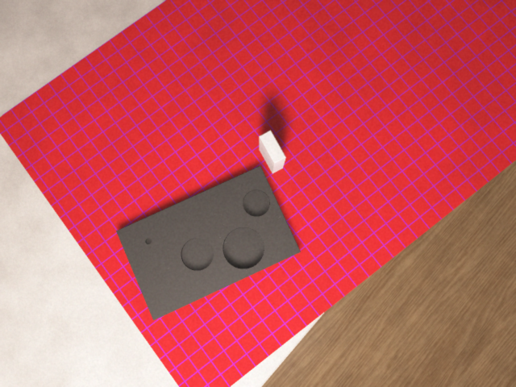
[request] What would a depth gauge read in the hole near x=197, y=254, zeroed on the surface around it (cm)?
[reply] 0.5cm.
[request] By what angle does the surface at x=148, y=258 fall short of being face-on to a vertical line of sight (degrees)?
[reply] 0 deg.
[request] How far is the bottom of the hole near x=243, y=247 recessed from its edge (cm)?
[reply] 0.9cm.
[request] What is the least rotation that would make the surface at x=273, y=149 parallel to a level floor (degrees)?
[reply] 1 deg.
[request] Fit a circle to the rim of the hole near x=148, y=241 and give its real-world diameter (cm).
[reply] 0.6cm.
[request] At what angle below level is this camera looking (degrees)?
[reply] 83 deg.
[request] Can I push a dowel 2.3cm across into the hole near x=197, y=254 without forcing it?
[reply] Yes.
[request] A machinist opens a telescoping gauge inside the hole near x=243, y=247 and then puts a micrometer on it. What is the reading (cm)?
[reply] 4.4cm.
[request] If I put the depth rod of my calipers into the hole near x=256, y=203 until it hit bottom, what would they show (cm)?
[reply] 0.6cm.
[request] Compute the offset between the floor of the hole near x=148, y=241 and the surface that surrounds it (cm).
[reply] 0.3cm.
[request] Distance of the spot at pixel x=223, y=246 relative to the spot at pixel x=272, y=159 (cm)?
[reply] 11.3cm.
